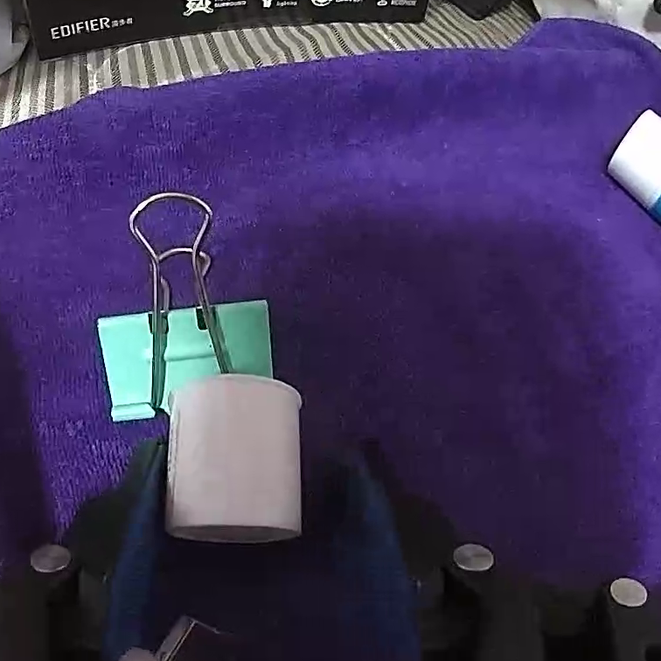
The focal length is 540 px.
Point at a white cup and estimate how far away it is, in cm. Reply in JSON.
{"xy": [236, 455], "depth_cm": 10.2}
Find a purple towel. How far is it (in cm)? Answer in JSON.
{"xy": [460, 282], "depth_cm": 15.8}
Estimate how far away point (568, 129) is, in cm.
19.7
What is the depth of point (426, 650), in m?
0.062
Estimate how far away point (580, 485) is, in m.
0.125
